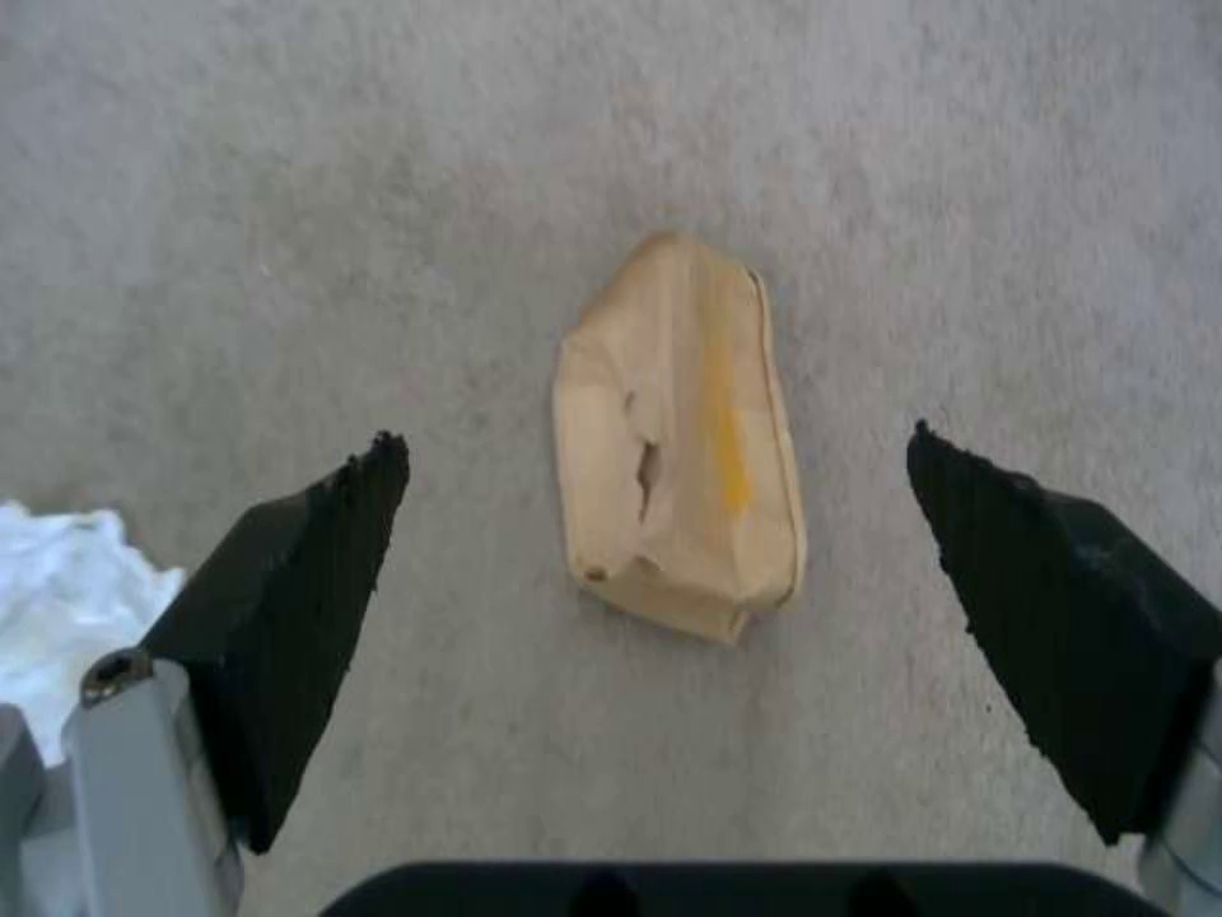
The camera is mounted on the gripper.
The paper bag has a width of 5 inches.
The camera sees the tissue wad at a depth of 12 inches.
